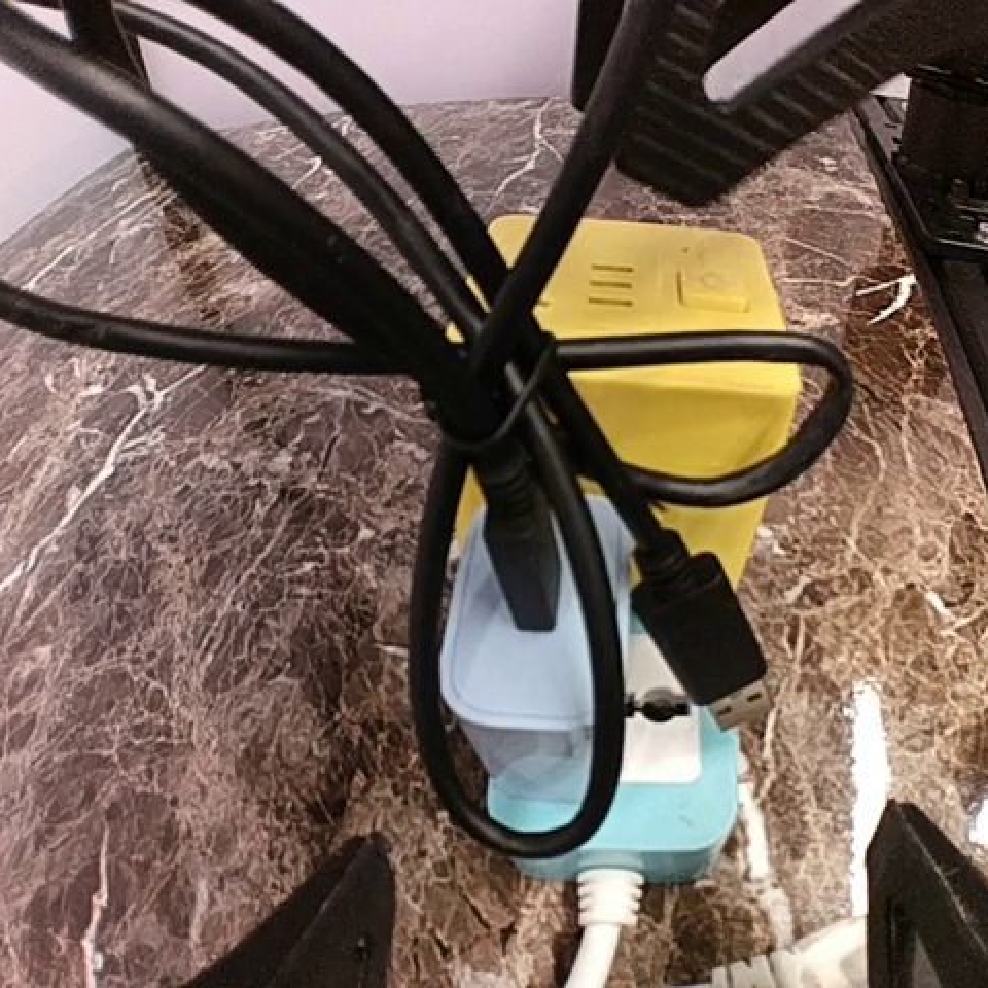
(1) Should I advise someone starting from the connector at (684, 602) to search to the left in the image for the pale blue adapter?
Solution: Yes
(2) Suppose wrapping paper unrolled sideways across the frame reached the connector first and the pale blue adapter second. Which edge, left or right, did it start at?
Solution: Right
